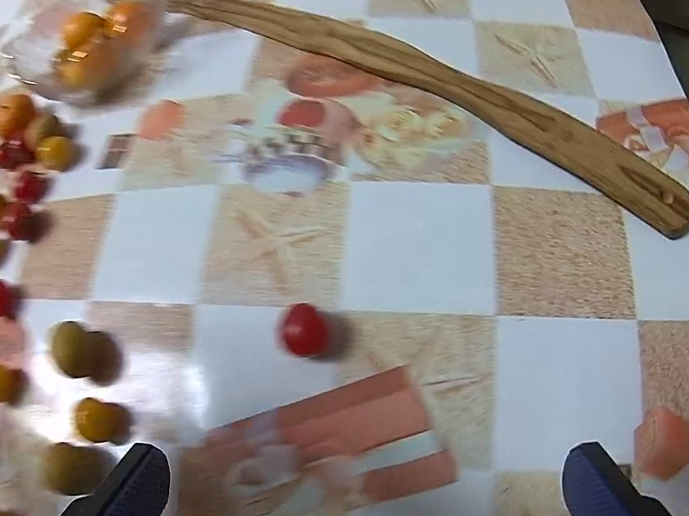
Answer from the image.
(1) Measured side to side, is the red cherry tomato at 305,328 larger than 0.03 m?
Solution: No
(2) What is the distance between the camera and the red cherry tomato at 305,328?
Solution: The depth is 181 mm.
